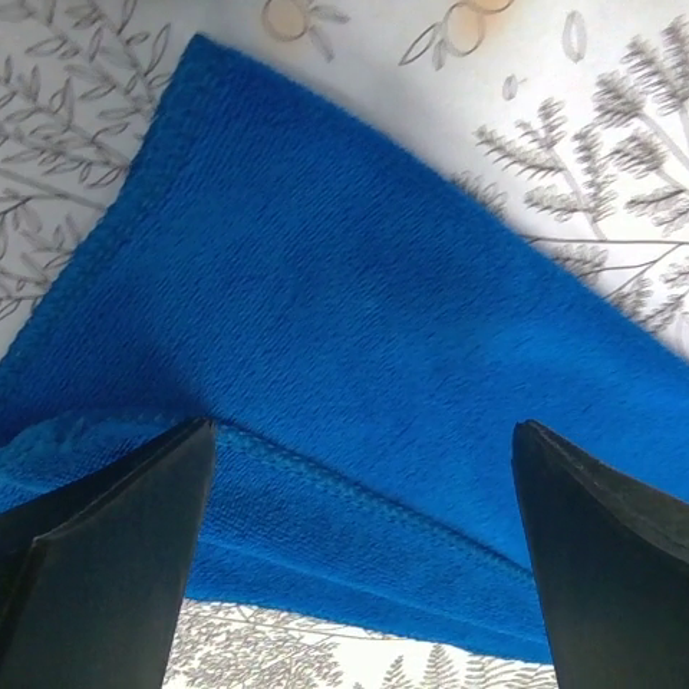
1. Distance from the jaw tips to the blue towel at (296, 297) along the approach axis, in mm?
Roughly 23 millimeters ahead of the tips.
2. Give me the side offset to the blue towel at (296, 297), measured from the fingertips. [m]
0.016 meters to the left to line up with the blue towel at (296, 297).
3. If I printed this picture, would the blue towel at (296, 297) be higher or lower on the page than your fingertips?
The blue towel at (296, 297) is higher in the picture.
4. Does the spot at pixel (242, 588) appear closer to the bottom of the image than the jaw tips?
Yes.
